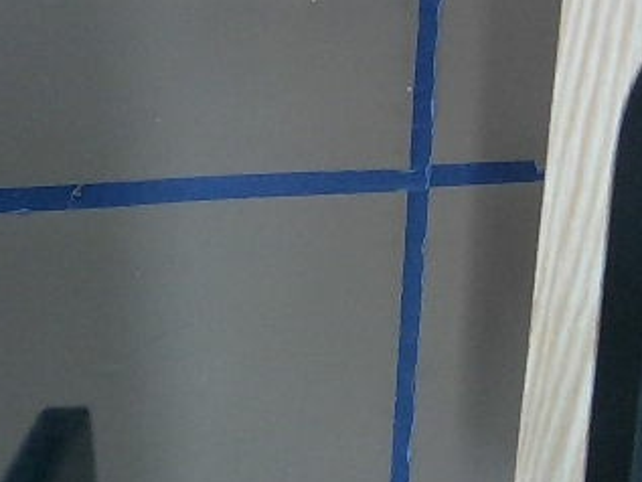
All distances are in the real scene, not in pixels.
The direct distance between the spot at pixel column 391, row 90 and the spot at pixel column 466, row 233 works out to three inches.
Straight-line distance, the spot at pixel column 292, row 23 to the spot at pixel column 331, row 371: six inches.
From the viewpoint of this photo, the spot at pixel column 466, row 233 is sixteen inches away.
The distance from the camera to the spot at pixel column 86, row 264 is fourteen inches.
Seen from the camera, the spot at pixel column 331, row 371 lies at a depth of sixteen inches.
The distance between the lens and the spot at pixel column 169, row 163 is fourteen inches.
The spot at pixel column 146, row 211 has a depth from the camera of fourteen inches.
